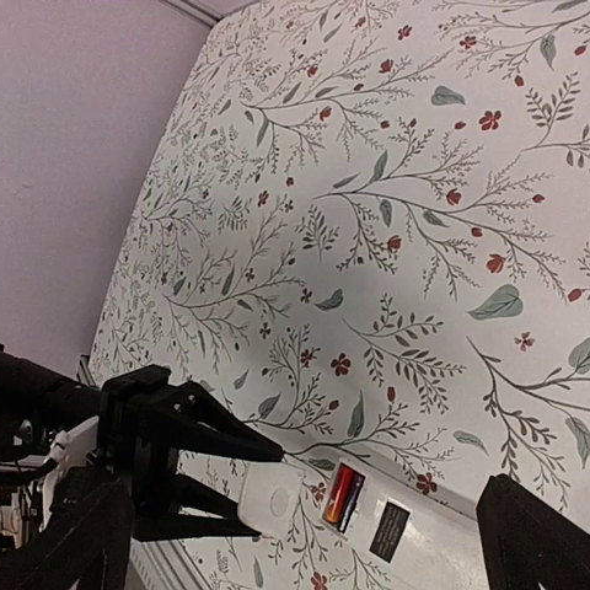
whats the distance to the black label located at (393, 519) from the gripper fingers
Use a full sentence.
The straight-line distance between the gripper tips and the black label located at (393, 519) is 0.157 m.

what sideways move puts the gripper in line with the red-orange battery located at (334, 510)? Use a full sentence.
The left/right displacement of the red-orange battery located at (334, 510) relative to the tool tip is 0.023 m to the right.

What's the approach-axis offset to the red-orange battery located at (334, 510) from the fingertips? Use a full sentence.
Along the gripper's pointing direction, the red-orange battery located at (334, 510) lies ahead of the fingertips by 0.106 m.

My hand camera: how far up or down to the red-orange battery located at (334, 510) from my aim? Use a full sentence.
In tool coordinates, the vertical delta from the gripper's pointing axis to the red-orange battery located at (334, 510) is 0.149 m down.

